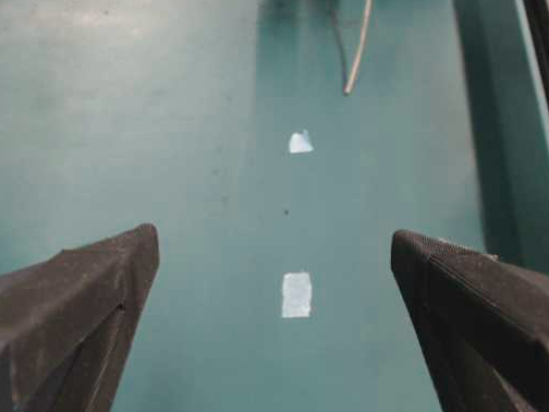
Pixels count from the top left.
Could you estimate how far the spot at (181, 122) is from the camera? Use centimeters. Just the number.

29.4

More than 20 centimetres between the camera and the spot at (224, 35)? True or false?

True

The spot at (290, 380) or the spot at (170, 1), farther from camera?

spot at (170, 1)

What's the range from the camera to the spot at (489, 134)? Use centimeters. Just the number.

30.1

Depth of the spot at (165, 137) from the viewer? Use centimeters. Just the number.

28.8

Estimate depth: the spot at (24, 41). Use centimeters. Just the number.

31.6

